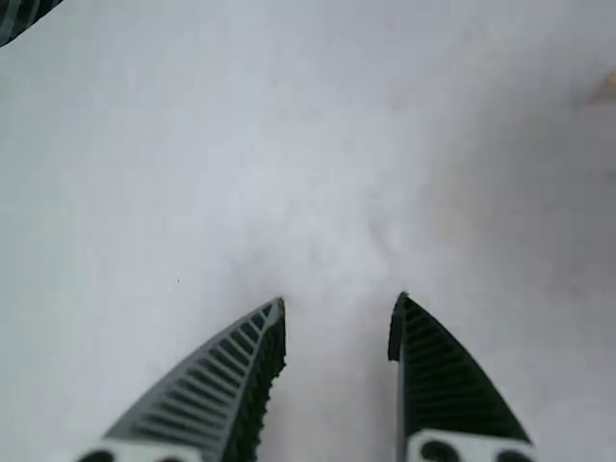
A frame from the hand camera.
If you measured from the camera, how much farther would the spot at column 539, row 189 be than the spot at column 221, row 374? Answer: Approx. 43 mm
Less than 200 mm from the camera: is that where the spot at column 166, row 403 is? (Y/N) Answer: Y
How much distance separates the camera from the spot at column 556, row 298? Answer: Approx. 126 mm
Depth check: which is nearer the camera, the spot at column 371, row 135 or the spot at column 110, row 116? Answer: The spot at column 371, row 135
